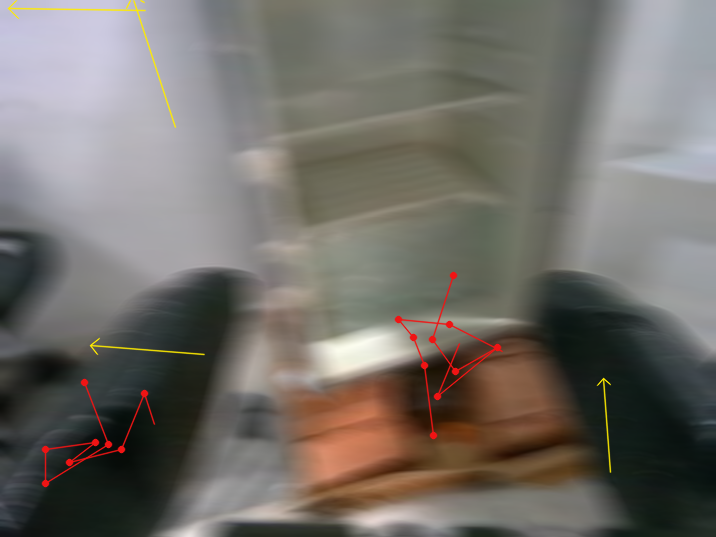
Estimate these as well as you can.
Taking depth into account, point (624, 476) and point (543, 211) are 0.631 metres apart.
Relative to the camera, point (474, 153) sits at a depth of 0.839 metres.
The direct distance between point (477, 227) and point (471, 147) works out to 0.164 metres.
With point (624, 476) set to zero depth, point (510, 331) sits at 0.760 metres.
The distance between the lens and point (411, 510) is 0.826 metres.
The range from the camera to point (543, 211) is 0.650 metres.
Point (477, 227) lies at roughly 0.794 metres from the camera.
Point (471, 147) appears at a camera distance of 0.851 metres.
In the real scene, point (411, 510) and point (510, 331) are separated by 0.369 metres, point to point.
